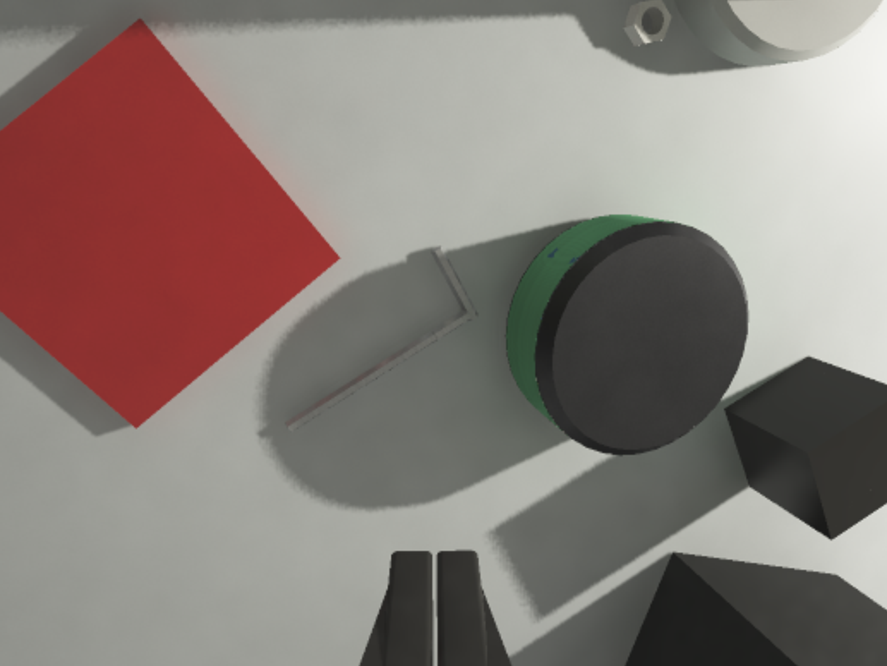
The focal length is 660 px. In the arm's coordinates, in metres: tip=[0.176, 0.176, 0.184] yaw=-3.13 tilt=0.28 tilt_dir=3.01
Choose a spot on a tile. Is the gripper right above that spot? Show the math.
Tile: at (124, 227)
Going straight down, the gripper lands at: (351, 403)
Offset right in the picture ≈ -0.066 m
Offset up in the picture ≈ 0.066 m
Picture right, in the arm's axes = (cos(yaw), sin(yaw)) = (cos(-3.13), sin(-3.13)) = (-1.000, -0.012)
Picture up, in the arm's axes = (-sin(yaw), cos(yaw)) = (0.012, -1.000)
Move = offset right × picture right + offset up × picture up = -0.066 × (-1.000, -0.012) + 0.066 × (0.012, -1.000) = (0.067, -0.065) m
New position = tip + move = (0.176, 0.176) + (0.067, -0.065) = (0.243, 0.111) m
Length of the move = √(0.067² + (-0.065)²) = 0.093 m
Lined up (within 0.02 m)? 0.093 ≥ 0.02, so no
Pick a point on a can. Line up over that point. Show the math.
Can: at (627, 332)
Going straight down, the gripper lands at: (351, 403)
Offset right in the picture ≈ 0.088 m
Offset up in the picture ≈ 0.028 m
Picture right, in the arm's axes = (cos(yaw), sin(yaw)) = (cos(-3.13), sin(-3.13)) = (-1.000, -0.012)
Picture up, in the arm's axes = (-sin(yaw), cos(yaw)) = (0.012, -1.000)
Move = offset right × picture right + offset up × picture up = 0.088 × (-1.000, -0.012) + 0.028 × (0.012, -1.000) = (-0.088, -0.029) m
New position = tip + move = (0.176, 0.176) + (-0.088, -0.029) = (0.088, 0.147) m
Length of the move = √((-0.088)² + (-0.029)²) = 0.093 m
Lined up already (within 0.02 m)? 0.093 ≥ 0.02, so no
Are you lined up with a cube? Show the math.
Cube: at (826, 443)
Going straight down, the gripper lands at: (351, 403)
Offset right in the picture ≈ 0.172 m
Offset up in the picture ≈ -0.020 m
Picture right, in the arm's axes = (cos(yaw), sin(yaw)) = (cos(-3.13), sin(-3.13)) = (-1.000, -0.012)
Picture up, in the arm's axes = (-sin(yaw), cos(yaw)) = (0.012, -1.000)
Move = offset right × picture right + offset up × picture up = 0.172 × (-1.000, -0.012) + (-0.020) × (0.012, -1.000) = (-0.172, 0.018) m
New position = tip + move = (0.176, 0.176) + (-0.172, 0.018) = (0.004, 0.194) m
Length of the move = √((-0.172)² + 0.018²) = 0.173 m
Lined up (within 0.02 m)? 0.173 ≥ 0.02, so no
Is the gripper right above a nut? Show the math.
Nut: at (657, 21)
Going straight down, the gripper lands at: (351, 403)
Offset right in the picture ≈ 0.111 m
Offset up in the picture ≈ 0.129 m
Picture right, in the arm's axes = (cos(yaw), sin(yaw)) = (cos(-3.13), sin(-3.13)) = (-1.000, -0.012)
Picture up, in the arm's axes = (-sin(yaw), cos(yaw)) = (0.012, -1.000)
Move = offset right × picture right + offset up × picture up = 0.111 × (-1.000, -0.012) + 0.129 × (0.012, -1.000) = (-0.109, -0.130) m
New position = tip + move = (0.176, 0.176) + (-0.109, -0.130) = (0.067, 0.046) m
Length of the move = √((-0.109)² + (-0.130)²) = 0.170 m
Lined up (within 0.02 m)? 0.170 ≥ 0.02, so no
